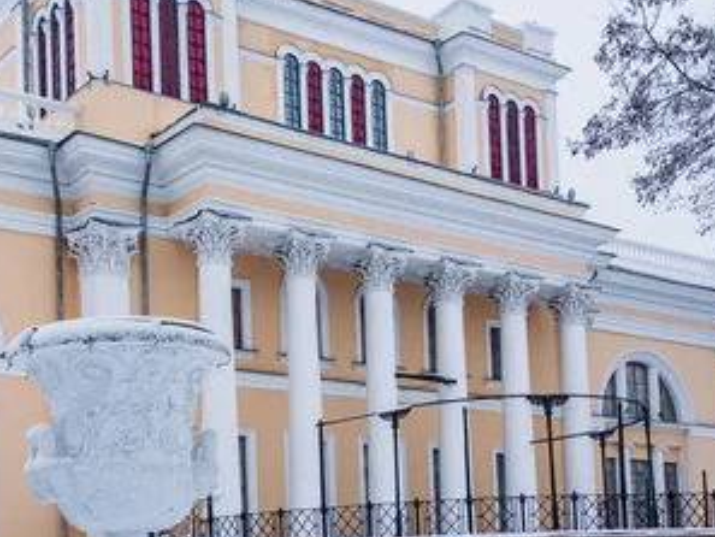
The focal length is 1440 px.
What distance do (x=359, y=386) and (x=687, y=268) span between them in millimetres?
13548

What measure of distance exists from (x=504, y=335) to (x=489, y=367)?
6.27 ft

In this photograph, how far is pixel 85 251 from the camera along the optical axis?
86.4 ft

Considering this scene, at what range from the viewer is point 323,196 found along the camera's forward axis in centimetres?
2803

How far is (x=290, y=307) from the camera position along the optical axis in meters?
27.8

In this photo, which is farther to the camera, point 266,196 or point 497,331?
point 497,331

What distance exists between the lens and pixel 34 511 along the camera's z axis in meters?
25.6

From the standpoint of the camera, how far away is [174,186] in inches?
1068

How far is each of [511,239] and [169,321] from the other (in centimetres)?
2260

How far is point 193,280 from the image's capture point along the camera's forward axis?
27.8 m

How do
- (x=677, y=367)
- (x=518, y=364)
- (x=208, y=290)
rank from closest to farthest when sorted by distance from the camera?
(x=208, y=290) → (x=518, y=364) → (x=677, y=367)

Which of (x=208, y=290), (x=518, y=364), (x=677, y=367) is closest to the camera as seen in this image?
(x=208, y=290)

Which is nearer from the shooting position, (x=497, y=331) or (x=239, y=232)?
(x=239, y=232)

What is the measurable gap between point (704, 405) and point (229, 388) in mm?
18108

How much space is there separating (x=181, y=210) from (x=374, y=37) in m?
8.93

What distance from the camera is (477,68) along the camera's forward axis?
35.1 m

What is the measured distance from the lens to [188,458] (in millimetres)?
9615

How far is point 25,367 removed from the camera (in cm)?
974

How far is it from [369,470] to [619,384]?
1143 centimetres

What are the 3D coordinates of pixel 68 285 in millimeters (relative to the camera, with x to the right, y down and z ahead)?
(-5428, 316, 26843)

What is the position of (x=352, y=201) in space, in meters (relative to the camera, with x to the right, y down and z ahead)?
(-0.10, -1.34, 28.55)

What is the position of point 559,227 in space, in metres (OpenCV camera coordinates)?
(4.53, -0.92, 32.36)
